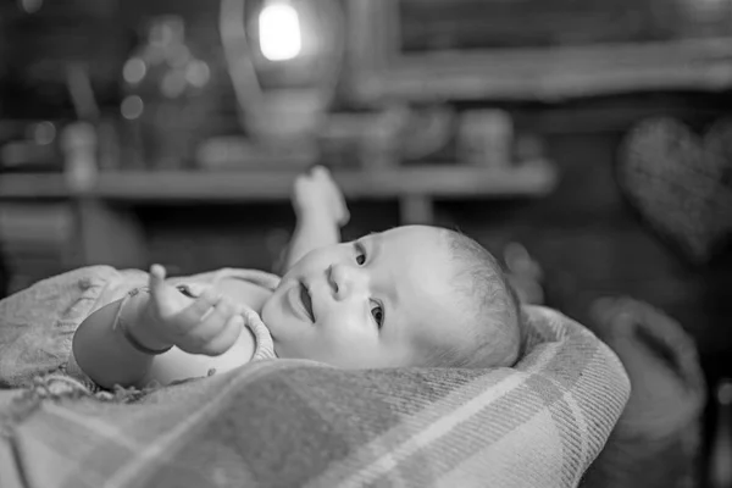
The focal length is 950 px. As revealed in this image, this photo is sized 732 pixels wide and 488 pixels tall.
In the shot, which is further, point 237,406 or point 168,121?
point 168,121

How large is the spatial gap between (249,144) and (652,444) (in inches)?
51.9

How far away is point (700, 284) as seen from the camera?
8.04ft

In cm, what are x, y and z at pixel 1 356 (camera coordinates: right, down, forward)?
(-36, 11, 94)

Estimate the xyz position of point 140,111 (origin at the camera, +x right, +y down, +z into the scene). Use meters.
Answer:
(-0.63, -0.37, 2.64)

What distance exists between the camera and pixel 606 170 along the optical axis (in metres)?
2.49

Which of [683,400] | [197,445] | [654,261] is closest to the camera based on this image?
[197,445]

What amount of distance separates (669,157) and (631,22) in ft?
1.22

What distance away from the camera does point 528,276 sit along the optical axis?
2.39m

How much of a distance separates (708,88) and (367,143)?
2.86 ft

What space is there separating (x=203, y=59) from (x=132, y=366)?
2.02m

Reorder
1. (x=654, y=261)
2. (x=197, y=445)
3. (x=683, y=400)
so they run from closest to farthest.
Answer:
(x=197, y=445) → (x=683, y=400) → (x=654, y=261)

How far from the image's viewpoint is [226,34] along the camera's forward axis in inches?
107

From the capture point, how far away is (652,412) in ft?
6.75

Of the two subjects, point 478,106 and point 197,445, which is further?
point 478,106

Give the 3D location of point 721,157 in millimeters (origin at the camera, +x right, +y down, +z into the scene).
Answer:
(894, -216, 2381)

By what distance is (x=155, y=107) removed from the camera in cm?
261

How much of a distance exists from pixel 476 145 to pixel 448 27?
41 cm

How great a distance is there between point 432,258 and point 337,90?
1.70m

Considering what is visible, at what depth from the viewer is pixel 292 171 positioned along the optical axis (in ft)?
7.75

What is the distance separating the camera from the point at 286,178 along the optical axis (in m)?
2.34

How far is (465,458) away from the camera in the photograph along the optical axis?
74cm

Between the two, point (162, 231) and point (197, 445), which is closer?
point (197, 445)
